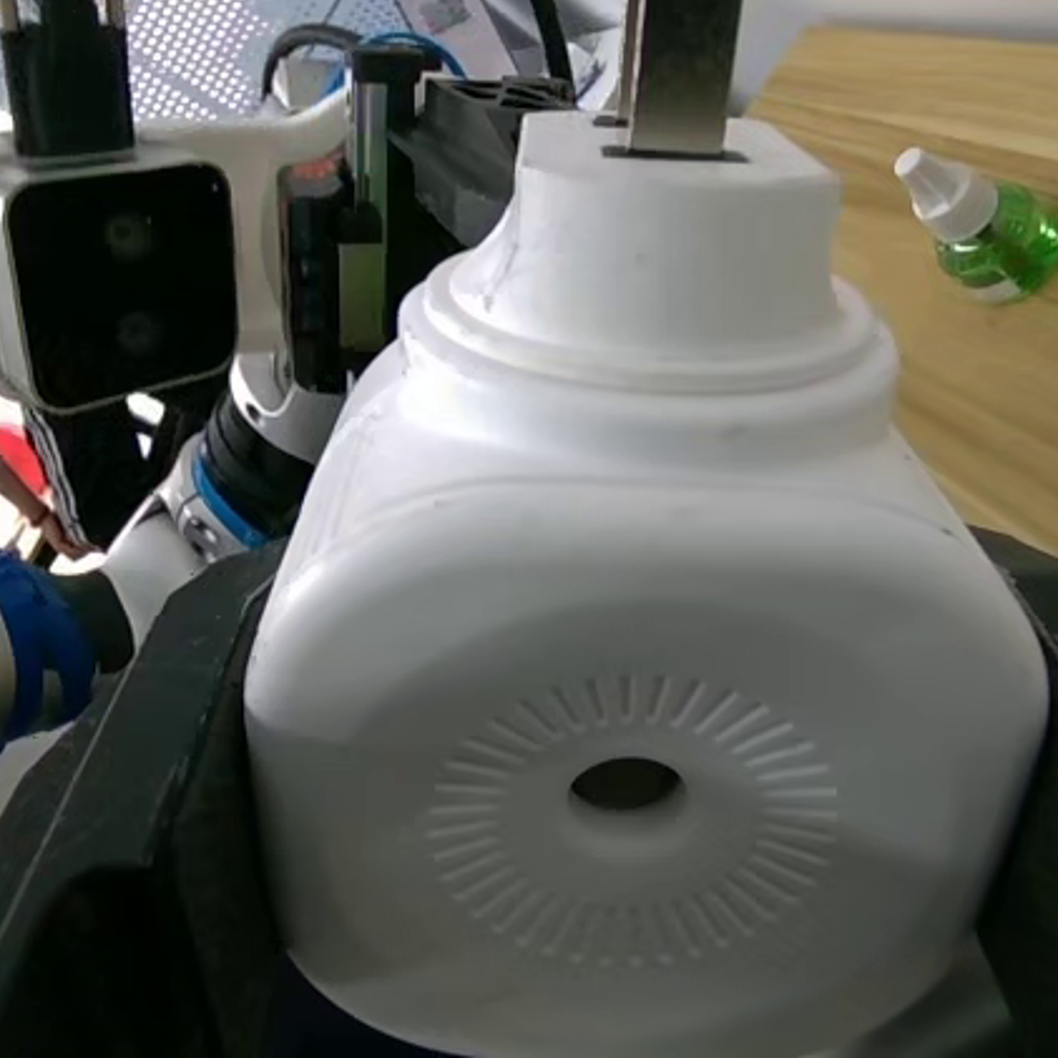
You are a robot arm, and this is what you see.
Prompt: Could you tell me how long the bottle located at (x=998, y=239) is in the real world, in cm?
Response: About 7.9 cm

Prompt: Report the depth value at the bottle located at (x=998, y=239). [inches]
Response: About 15.3 in

